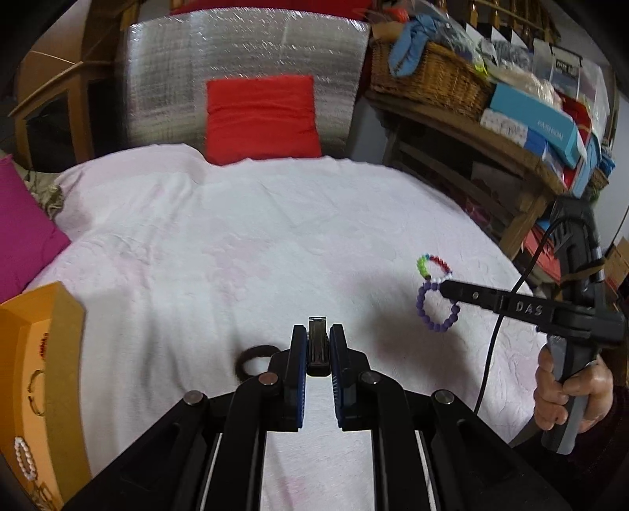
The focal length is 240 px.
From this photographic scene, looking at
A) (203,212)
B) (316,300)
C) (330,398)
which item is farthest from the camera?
(203,212)

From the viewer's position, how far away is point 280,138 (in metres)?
0.71

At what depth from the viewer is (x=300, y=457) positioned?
161mm

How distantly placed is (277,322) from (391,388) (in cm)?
19.8

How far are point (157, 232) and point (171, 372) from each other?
0.26 meters

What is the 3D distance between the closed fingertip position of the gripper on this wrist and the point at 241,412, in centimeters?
7.5

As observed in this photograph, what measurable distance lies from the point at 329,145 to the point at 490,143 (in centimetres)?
73.3

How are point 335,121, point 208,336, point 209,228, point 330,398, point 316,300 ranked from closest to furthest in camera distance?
point 330,398
point 208,336
point 316,300
point 209,228
point 335,121

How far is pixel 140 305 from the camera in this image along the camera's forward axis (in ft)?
0.80

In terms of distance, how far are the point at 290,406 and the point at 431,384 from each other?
0.709 feet

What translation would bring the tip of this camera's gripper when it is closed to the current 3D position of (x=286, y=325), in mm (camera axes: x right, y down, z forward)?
(-29, 26, 126)

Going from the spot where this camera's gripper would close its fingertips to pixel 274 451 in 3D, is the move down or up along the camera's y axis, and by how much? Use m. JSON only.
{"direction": "down", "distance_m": 0.122}

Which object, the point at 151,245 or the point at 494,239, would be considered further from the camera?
the point at 494,239

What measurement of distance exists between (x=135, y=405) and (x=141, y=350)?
6.5 cm

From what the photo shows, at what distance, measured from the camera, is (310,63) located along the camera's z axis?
69.5cm

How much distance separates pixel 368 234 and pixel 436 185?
0.73 meters

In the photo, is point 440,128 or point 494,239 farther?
point 494,239

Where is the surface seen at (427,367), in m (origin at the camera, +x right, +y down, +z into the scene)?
(0.127, 0.110, 0.232)

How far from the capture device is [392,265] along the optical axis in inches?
13.78

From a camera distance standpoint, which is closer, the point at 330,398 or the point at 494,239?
the point at 330,398

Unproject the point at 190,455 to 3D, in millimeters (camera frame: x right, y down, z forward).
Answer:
(-32, 49, 43)

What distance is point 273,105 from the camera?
0.70 m

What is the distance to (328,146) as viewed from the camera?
0.99 m

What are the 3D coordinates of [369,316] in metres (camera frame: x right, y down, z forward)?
(0.066, 0.055, 0.276)

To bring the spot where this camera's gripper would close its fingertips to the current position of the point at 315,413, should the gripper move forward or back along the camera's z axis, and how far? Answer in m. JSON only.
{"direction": "forward", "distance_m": 0.061}

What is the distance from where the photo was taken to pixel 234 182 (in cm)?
51.0

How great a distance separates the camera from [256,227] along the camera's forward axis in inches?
14.79
